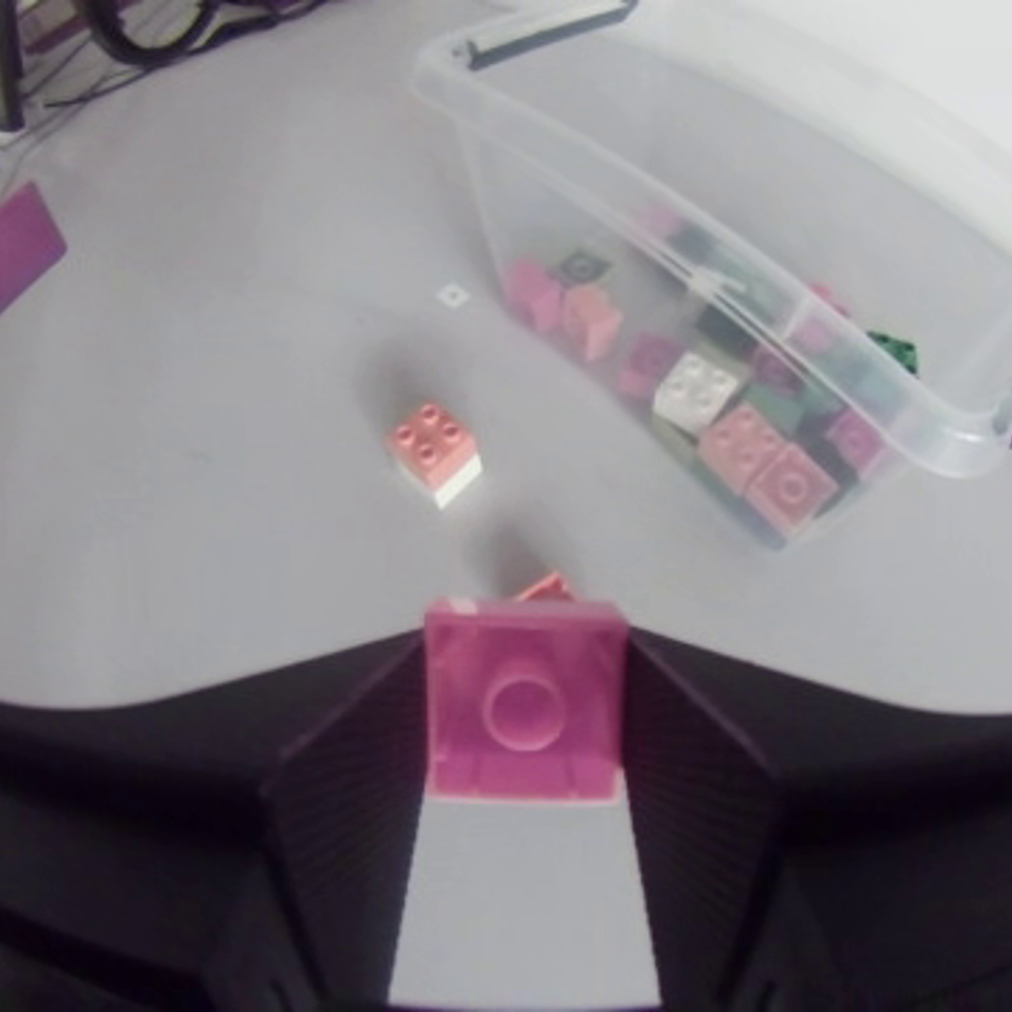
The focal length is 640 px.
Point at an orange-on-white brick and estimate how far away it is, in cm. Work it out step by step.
Location: (434, 448)
Endpoints: (404, 419), (467, 483)
Span in pixels = √((467 − 404)² + (483 − 419)²) = 90 px
True span ≈ 4.6 cm
Distance from the camera = focal length × true span / span in pixels = 640 × 4.6 / 90 = 32.7 cm
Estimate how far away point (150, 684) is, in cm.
29.1
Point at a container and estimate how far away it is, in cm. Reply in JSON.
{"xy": [788, 141], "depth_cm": 30.1}
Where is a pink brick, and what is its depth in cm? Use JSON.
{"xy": [524, 701], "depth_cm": 9.6}
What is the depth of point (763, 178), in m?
0.331
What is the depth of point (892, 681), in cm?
28.1
